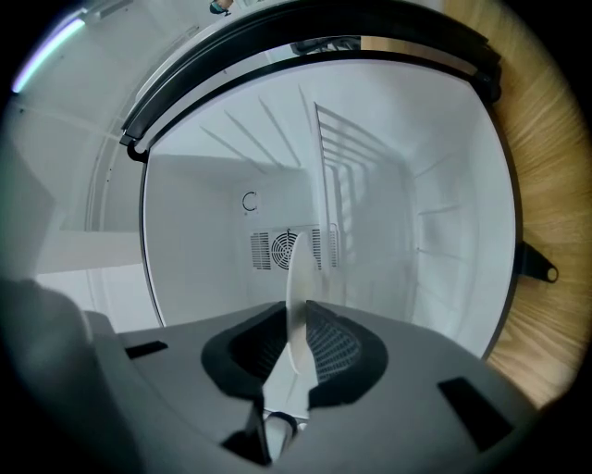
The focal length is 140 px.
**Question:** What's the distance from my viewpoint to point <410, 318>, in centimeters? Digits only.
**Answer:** 23.1

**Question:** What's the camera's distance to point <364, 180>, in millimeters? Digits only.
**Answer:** 247

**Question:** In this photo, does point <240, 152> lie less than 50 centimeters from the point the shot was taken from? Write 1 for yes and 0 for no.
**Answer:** 1

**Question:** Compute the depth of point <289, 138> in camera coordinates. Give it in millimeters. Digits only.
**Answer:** 172

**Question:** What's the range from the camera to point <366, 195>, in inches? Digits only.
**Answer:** 9.8

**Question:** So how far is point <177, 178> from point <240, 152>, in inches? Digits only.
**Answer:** 4.4

